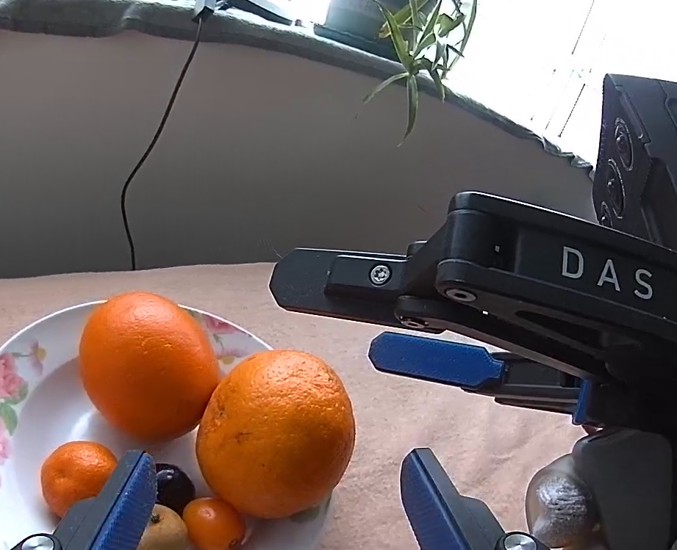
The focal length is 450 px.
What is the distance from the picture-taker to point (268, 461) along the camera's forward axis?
15.1cm

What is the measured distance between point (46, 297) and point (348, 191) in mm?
388

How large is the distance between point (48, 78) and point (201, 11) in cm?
14.5

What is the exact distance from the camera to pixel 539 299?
0.266 ft

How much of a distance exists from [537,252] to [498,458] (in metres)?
0.261

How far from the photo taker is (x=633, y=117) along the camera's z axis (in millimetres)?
110

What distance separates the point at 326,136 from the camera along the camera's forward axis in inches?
19.72

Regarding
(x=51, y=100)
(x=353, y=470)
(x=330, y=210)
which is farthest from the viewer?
(x=330, y=210)

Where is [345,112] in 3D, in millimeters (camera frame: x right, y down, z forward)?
(12, -187, 496)

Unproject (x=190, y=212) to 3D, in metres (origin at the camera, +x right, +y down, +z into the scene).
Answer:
(-0.155, -0.069, 0.461)

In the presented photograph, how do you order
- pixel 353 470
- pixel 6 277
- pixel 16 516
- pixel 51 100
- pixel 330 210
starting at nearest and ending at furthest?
pixel 16 516 → pixel 353 470 → pixel 51 100 → pixel 6 277 → pixel 330 210

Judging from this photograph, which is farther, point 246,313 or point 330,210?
point 330,210

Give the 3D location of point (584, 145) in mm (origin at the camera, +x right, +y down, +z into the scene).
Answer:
(1155, -632, 1831)

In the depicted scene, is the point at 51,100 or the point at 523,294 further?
the point at 51,100

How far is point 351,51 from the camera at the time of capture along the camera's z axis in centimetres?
45.9

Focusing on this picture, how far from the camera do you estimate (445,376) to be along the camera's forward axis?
0.186 m

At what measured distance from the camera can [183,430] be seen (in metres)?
0.188

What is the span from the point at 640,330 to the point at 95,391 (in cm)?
20.0

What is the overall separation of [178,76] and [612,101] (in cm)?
36.5

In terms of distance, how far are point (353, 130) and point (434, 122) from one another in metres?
0.129

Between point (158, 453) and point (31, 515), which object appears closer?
point (31, 515)

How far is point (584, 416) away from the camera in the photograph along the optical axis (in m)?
0.118

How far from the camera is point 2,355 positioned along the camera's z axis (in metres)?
0.173
